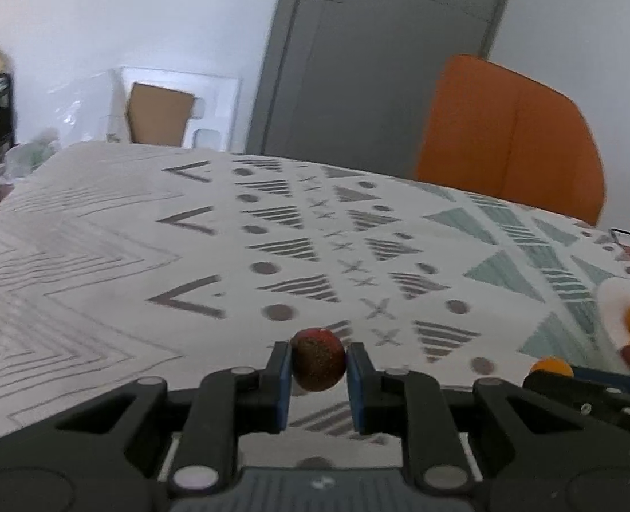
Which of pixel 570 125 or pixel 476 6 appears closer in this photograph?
pixel 570 125

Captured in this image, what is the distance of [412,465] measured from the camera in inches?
2.49

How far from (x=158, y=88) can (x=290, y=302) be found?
1403mm

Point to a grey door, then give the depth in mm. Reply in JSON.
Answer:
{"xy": [401, 12], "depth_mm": 1390}

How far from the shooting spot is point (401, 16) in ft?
4.591

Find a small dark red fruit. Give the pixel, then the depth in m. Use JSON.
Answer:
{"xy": [318, 359], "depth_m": 0.141}

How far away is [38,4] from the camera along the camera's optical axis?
43.77 inches

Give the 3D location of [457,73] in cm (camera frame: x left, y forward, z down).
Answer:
(-24.1, 64.9, -31.0)

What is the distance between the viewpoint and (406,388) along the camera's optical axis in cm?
9.6

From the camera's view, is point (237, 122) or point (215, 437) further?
point (237, 122)

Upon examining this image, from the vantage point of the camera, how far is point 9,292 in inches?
7.76

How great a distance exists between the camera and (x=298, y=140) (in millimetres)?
1627

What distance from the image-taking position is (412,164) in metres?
1.759

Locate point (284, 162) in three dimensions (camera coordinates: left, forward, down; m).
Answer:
(0.031, 0.424, -0.095)

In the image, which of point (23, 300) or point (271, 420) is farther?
point (23, 300)

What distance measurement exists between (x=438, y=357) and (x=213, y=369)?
134 mm

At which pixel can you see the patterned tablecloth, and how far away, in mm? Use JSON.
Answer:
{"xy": [97, 259], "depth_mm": 242}

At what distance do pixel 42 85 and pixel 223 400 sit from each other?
172.4 cm

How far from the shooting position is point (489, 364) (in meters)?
0.249

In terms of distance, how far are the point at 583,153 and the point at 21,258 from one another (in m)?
0.925

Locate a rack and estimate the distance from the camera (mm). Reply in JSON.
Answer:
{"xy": [4, 125], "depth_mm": 1276}
